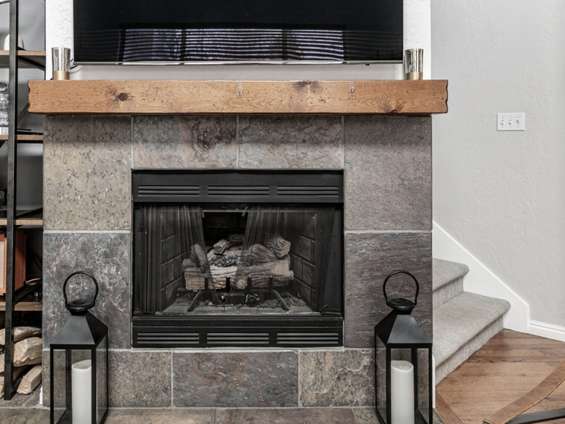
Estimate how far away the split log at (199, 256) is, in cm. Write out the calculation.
Edge pixels: (191, 247), (209, 268)
Physical span ~ 11.5 cm
Apparent span = sqrt((209 - 191)**2 + (268 - 247)**2) = 28 px
Focal length ~ 440 px
Depth = focal length * physical span / apparent span = 440 * 11.5 / 28 = 180.7 cm
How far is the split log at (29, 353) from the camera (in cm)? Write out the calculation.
Edge pixels: (28, 337), (28, 365)
Physical span ~ 11.8 cm
Apparent span = 365 - 337 = 28 px
Depth = focal length * physical span / apparent span = 440 * 11.8 / 28 = 185.4 cm
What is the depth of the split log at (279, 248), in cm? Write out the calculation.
Edge pixels: (270, 236), (287, 254)
Physical span ~ 10.4 cm
Apparent span = sqrt((287 - 270)**2 + (254 - 236)**2) = 25 px
Depth = focal length * physical span / apparent span = 440 * 10.4 / 25 = 183.0 cm
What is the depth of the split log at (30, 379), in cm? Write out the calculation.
Edge pixels: (41, 366), (17, 392)
Physical span ~ 15.5 cm
Apparent span = sqrt((41 - 17)**2 + (392 - 366)**2) = 35 px
Depth = focal length * physical span / apparent span = 440 * 15.5 / 35 = 194.9 cm
